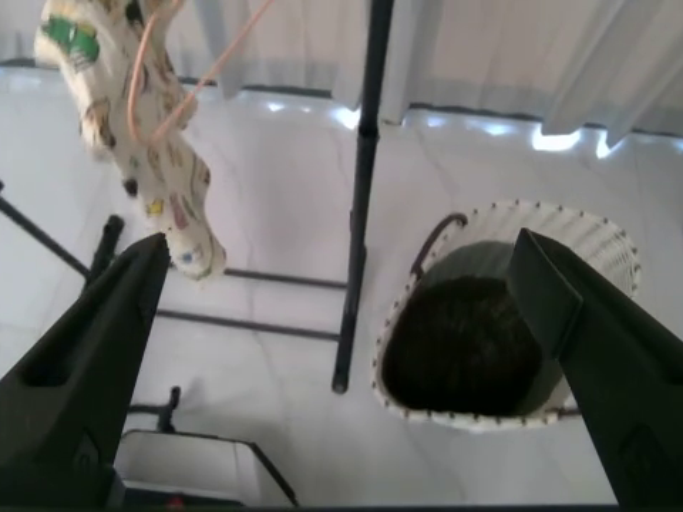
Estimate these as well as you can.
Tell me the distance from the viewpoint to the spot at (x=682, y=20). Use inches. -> 44.1 inches
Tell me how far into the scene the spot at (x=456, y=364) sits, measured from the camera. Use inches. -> 45.2 inches
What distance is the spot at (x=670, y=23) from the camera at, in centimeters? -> 113.3 centimeters
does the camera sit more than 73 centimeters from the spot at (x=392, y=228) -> yes
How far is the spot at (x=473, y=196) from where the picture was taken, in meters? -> 1.385 meters
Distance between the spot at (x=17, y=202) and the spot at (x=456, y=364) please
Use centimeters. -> 136.3 centimeters
